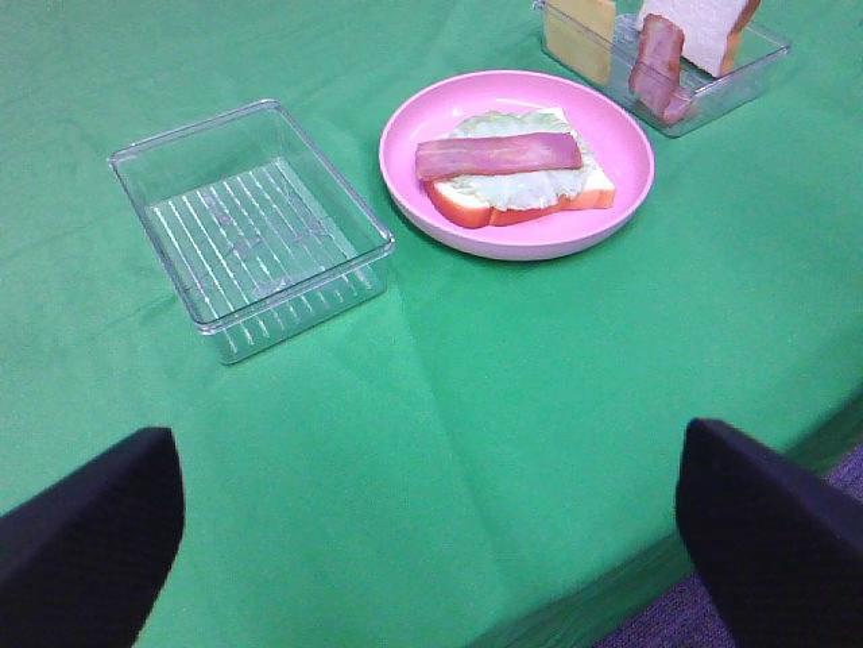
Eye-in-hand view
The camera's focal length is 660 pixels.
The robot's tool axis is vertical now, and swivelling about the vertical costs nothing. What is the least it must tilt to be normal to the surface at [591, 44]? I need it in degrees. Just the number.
83

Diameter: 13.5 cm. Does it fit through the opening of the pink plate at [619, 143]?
yes

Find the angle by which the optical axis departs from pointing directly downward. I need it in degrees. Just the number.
37

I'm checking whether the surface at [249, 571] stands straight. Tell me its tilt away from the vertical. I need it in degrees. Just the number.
90

